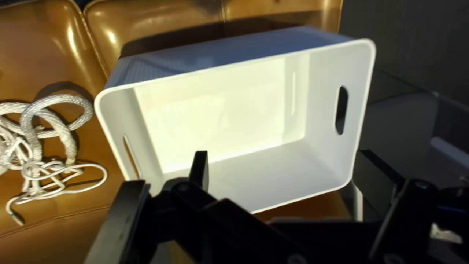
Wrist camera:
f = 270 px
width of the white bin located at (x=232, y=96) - 37.6 cm
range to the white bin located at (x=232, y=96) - 52.8 cm
